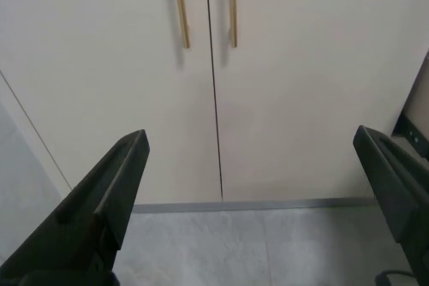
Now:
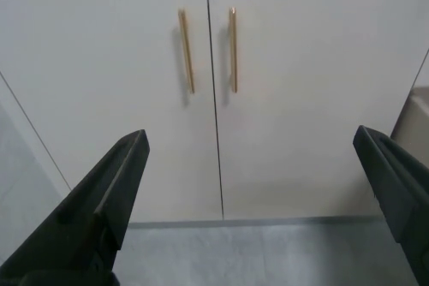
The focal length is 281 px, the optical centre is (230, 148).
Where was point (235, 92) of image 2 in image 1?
[234, 47]
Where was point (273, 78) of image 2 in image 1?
[277, 34]
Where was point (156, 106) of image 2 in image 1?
[148, 67]
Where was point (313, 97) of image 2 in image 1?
[321, 57]
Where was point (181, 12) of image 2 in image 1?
out of view
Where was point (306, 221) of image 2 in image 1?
[310, 204]
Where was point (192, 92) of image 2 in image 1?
[187, 48]
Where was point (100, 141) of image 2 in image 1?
[89, 109]
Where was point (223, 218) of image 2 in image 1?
[222, 200]
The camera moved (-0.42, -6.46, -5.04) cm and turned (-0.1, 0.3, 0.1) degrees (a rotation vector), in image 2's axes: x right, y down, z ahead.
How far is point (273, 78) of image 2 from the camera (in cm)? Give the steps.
In image 1: (277, 34)
Lens distortion: small
Corrected for the turn = (277, 34) rotated by (0.1, -0.3, -0.1) degrees = (275, 33)
Disparity in y = 33 - 78 = -45 px
Pixels from centre = 33 - 148 = -115 px
Depth = (focal length * move down - pixels from centre * move ahead) / disparity = (281 * (-6.46) - (-115) * (-5.04)) / (-45) = (-1815.26 - 579.6) / (-45) = -2394.86 / (-45) = 53.2 cm
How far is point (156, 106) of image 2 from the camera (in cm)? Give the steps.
In image 1: (148, 67)
Lens distortion: small
Corrected for the turn = (148, 67) rotated by (0.1, -0.3, -0.1) degrees = (146, 66)
Disparity in y = 66 - 106 = -40 px
Pixels from centre = 66 - 148 = -82 px
Depth = (focal length * move down - pixels from centre * move ahead) / disparity = (281 * (-6.46) - (-82) * (-5.04)) / (-40) = (-1815.26 - 413.28) / (-40) = -2228.54 / (-40) = 55.7 cm
